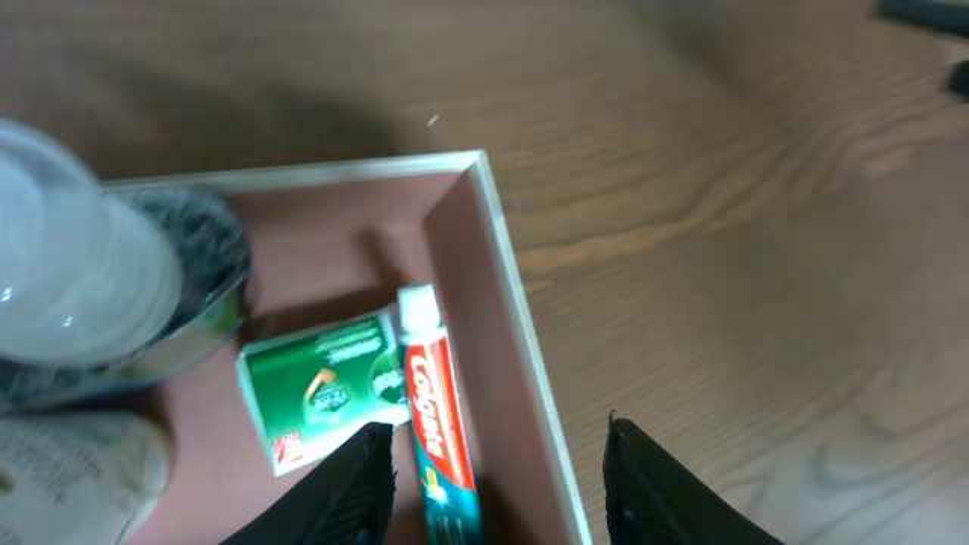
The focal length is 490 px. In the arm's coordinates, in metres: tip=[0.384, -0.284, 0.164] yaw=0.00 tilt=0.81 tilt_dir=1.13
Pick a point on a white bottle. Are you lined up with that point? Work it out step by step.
White bottle: at (88, 262)
Where the gripper would land if lowered vertically: (346, 419)
Gap right in the picture ~ -0.074 m
Gap up in the picture ~ 0.033 m
Picture right, in the arm's axes = (cos(yaw), sin(yaw)) = (cos(0.00), sin(0.00)) = (1.000, 0.000)
Picture up, in the arm's axes = (-sin(yaw), cos(yaw)) = (0.000, 1.000)
Move = gap right * picture right + gap up * picture up = -0.074 * (1.000, 0.000) + 0.033 * (0.000, 1.000) = (-0.074, 0.033) m
Goal = tip + move = (0.384, -0.284) + (-0.074, 0.033) = (0.310, -0.251) m
Length of the move = sqrt((-0.074)**2 + 0.033**2) = 0.081 m
Lined up (within 0.02 m)? 0.081 >= 0.02, so no
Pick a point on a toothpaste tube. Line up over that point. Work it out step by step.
Toothpaste tube: at (451, 509)
Where the gripper would land if lowered vertically: (346, 419)
Gap right in the picture ~ 0.044 m
Gap up in the picture ~ -0.039 m
Picture right, in the arm's axes = (cos(yaw), sin(yaw)) = (cos(0.00), sin(0.00)) = (1.000, 0.000)
Picture up, in the arm's axes = (-sin(yaw), cos(yaw)) = (0.000, 1.000)
Move = gap right * picture right + gap up * picture up = 0.044 * (1.000, 0.000) + (-0.039) * (0.000, 1.000) = (0.044, -0.039) m
Goal = tip + move = (0.384, -0.284) + (0.044, -0.039) = (0.428, -0.323) m
Length of the move = sqrt(0.044**2 + (-0.039)**2) = 0.059 m
Lined up to begin with (within 0.02 m)? 0.059 >= 0.02, so no
